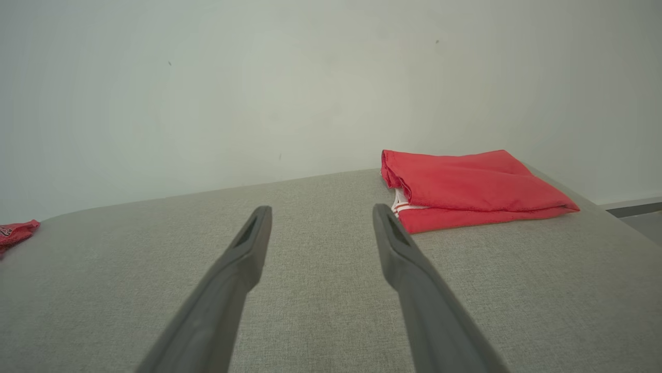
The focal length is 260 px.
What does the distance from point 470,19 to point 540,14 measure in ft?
0.49

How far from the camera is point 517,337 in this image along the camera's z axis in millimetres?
192

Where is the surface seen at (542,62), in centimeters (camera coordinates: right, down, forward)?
(46.4, -32.0, 53.9)

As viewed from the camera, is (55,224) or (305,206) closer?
(305,206)

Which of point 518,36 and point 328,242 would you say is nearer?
point 328,242

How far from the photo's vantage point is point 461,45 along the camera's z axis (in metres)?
0.53

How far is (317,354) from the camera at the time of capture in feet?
0.67

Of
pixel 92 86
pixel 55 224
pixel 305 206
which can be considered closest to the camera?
pixel 305 206

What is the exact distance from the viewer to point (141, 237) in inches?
14.76

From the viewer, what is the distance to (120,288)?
0.934 ft

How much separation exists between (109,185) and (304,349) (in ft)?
2.56

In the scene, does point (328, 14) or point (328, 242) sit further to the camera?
point (328, 14)

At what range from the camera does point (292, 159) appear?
64.8 centimetres

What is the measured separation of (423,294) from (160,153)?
0.75 meters

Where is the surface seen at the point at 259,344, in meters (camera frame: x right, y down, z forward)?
(-0.063, 0.118, 0.214)

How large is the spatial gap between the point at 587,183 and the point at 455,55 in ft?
1.75

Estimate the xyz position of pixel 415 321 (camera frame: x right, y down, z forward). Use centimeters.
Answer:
(2.3, 3.2, 7.0)

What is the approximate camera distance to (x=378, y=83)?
563 millimetres

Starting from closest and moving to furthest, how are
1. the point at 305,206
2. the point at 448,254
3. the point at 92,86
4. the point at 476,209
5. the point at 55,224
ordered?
the point at 448,254
the point at 476,209
the point at 305,206
the point at 55,224
the point at 92,86

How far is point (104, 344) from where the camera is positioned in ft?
0.76

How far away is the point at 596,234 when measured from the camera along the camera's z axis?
0.27 metres

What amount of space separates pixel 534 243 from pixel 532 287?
6.4cm

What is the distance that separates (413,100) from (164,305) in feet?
1.96
